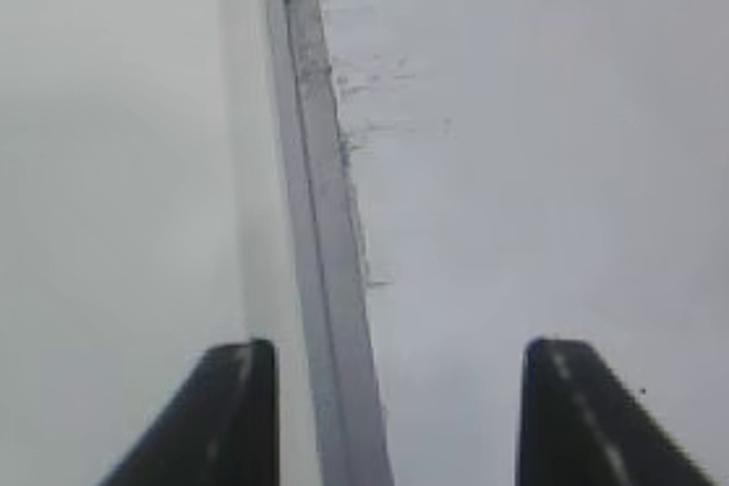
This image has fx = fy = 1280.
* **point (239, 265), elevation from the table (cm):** 0.0
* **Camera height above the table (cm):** 31.0
